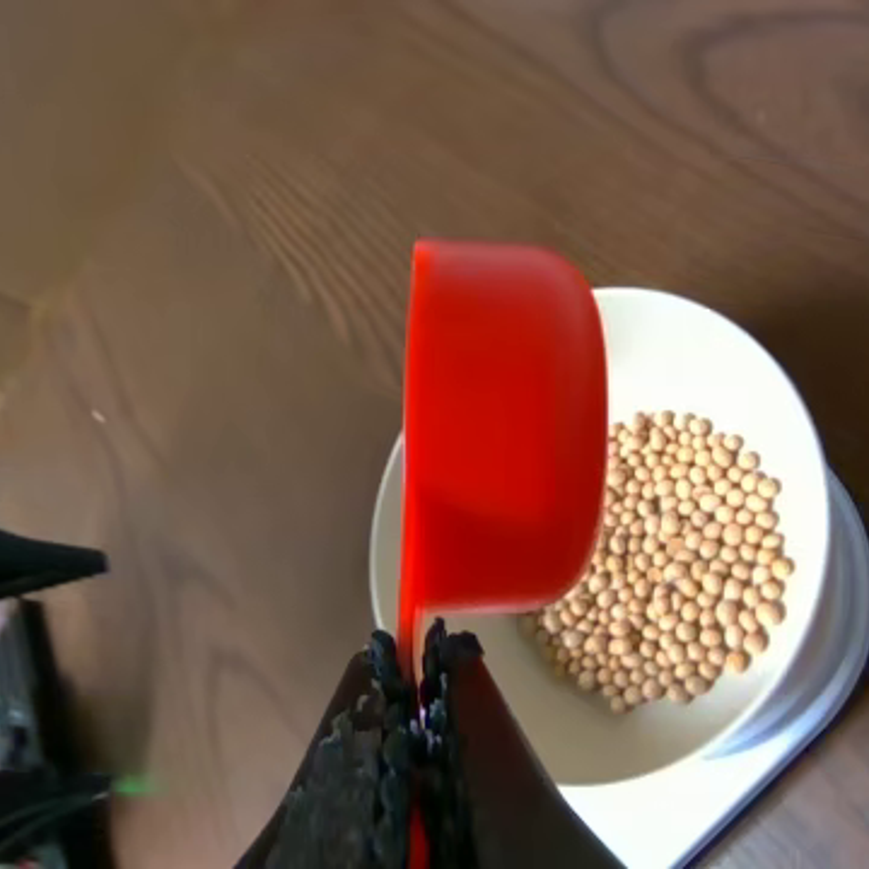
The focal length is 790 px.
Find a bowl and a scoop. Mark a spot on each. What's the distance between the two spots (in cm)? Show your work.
Bowl: pixel (686, 360), depth ≈ 28.4 cm
Scoop: pixel (505, 339), depth ≈ 10.1 cm
Gap in the image plane ≈ 9.3 cm
Depth gap = 28.4 - 10.1 = 18.3 cm
Total distance = sqrt(gap in the image plane^2 + depth gap^2) = sqrt(9.3^2 + 18.3^2) = 20.5 cm
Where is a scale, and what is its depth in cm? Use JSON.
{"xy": [693, 795], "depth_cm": 27.9}
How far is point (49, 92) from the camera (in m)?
0.81
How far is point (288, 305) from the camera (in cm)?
58.5
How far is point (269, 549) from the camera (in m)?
0.52
